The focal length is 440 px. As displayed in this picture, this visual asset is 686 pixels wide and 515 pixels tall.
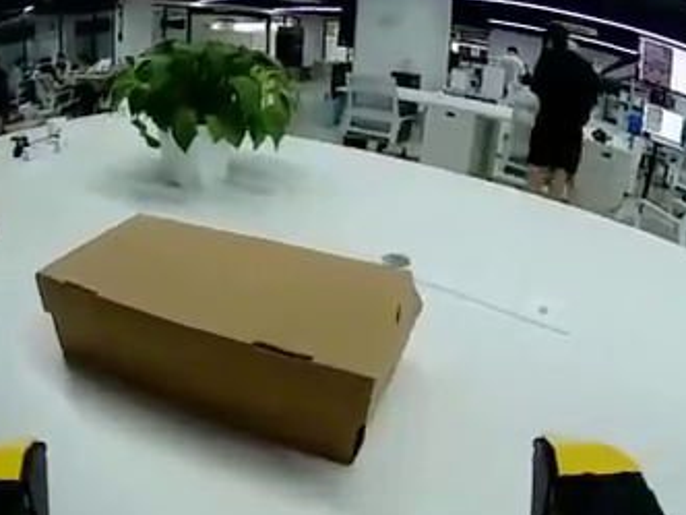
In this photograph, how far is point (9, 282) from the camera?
17.25 inches

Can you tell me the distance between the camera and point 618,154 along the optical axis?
2.471 meters

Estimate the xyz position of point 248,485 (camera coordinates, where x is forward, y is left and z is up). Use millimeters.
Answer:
(267, 61, -158)

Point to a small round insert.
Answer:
(391, 263)

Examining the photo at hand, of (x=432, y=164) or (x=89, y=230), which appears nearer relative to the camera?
(x=89, y=230)

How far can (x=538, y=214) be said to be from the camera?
877 millimetres

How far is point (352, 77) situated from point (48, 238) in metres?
3.196

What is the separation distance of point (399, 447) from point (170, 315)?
0.654 ft

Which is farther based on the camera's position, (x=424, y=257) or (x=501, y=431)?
(x=424, y=257)

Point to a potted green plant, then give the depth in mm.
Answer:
(205, 106), 706 mm

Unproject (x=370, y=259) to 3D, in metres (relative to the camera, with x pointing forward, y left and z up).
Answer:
(0.600, -0.039, -0.003)

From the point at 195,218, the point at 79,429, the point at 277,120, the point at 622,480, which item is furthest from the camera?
the point at 277,120

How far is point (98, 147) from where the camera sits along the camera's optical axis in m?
1.090

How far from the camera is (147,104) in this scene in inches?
27.09

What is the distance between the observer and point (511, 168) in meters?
3.115

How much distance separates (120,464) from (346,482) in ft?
0.533

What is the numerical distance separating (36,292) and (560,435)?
583 mm

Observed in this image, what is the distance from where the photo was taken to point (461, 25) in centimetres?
546.6

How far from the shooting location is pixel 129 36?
5.119 metres

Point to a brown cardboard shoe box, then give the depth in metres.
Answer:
[226,327], 0.282 metres
